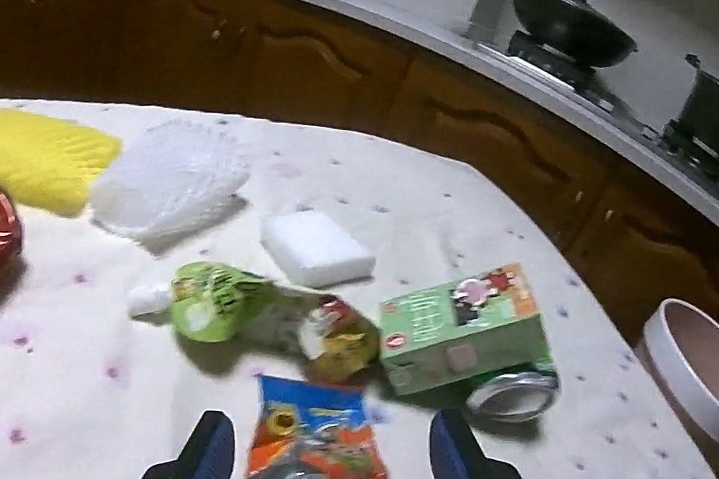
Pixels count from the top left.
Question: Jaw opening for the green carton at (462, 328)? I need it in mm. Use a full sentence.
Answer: The physical width of the green carton at (462, 328) comes out to 52 mm.

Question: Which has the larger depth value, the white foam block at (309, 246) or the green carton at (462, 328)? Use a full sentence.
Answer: Out of the white foam block at (309, 246) and the green carton at (462, 328), the one further from the camera is the white foam block.

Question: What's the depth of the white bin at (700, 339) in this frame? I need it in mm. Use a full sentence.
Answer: Along the camera's viewing axis, the white bin at (700, 339) is 479 mm out.

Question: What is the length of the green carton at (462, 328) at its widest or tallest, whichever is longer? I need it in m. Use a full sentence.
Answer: Taking its longest dimension, the green carton at (462, 328) measures about 0.084 m.

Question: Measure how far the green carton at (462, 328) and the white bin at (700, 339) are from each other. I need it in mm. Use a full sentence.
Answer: Measured in 3D, the distance from the green carton at (462, 328) to the white bin at (700, 339) is 468 mm.

